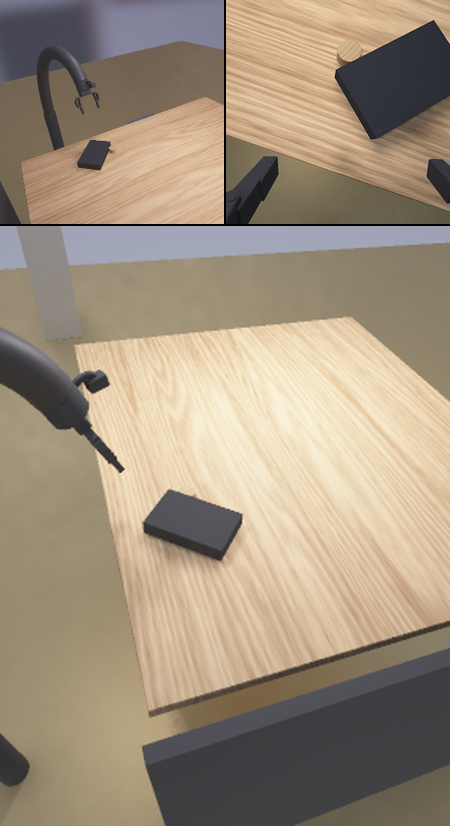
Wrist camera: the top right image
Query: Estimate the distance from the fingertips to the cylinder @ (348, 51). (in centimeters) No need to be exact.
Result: 24 cm
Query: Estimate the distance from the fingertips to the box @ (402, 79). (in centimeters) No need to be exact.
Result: 22 cm
